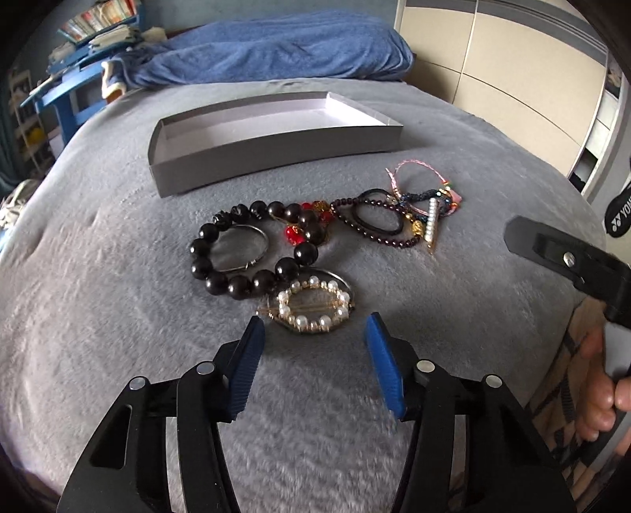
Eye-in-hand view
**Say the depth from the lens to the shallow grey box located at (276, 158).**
217 mm.

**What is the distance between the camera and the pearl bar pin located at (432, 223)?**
182 mm.

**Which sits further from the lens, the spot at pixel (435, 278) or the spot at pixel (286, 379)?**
The spot at pixel (435, 278).

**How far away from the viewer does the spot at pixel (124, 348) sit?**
101 mm.

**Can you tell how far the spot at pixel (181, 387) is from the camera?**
61 mm.

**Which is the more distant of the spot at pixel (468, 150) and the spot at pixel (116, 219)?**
The spot at pixel (468, 150).

